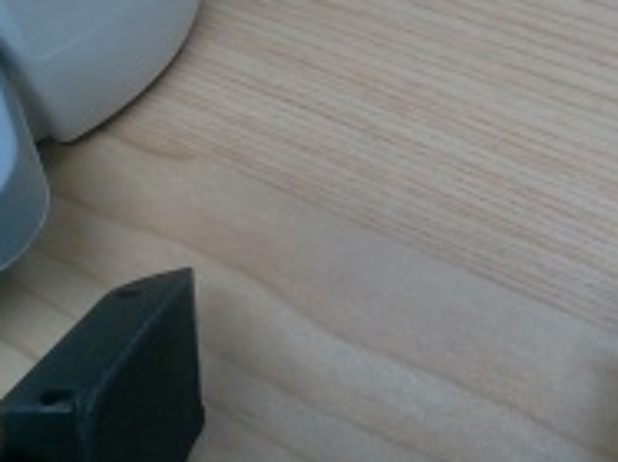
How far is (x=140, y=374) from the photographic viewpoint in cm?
7.4

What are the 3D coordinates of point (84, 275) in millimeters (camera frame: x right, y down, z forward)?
(-37, 8, 121)

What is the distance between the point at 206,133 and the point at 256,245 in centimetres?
2.7

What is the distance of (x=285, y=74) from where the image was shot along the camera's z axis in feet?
0.47

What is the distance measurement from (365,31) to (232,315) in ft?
0.22

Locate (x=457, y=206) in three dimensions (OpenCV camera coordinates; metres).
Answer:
(0.026, -0.004, 0.123)

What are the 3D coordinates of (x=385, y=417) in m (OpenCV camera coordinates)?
(0.011, 0.028, 0.104)

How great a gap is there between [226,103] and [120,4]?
0.03 m

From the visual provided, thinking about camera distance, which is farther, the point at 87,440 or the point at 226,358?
the point at 226,358

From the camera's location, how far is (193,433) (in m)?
0.10

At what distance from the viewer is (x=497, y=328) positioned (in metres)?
0.11

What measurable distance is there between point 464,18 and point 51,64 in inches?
3.16

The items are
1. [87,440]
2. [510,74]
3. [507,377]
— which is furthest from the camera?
[510,74]

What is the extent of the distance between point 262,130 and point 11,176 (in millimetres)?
52

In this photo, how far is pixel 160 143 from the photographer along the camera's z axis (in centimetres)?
13.6

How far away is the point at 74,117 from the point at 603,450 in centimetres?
10.2

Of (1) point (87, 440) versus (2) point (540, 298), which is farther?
(2) point (540, 298)

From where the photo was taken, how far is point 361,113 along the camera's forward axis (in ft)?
0.45

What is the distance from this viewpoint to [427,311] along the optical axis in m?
0.11

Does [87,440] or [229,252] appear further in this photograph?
[229,252]

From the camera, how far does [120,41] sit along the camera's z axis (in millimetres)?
126

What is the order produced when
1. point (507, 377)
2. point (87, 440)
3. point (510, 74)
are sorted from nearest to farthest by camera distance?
point (87, 440) → point (507, 377) → point (510, 74)

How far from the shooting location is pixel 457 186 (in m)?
0.13
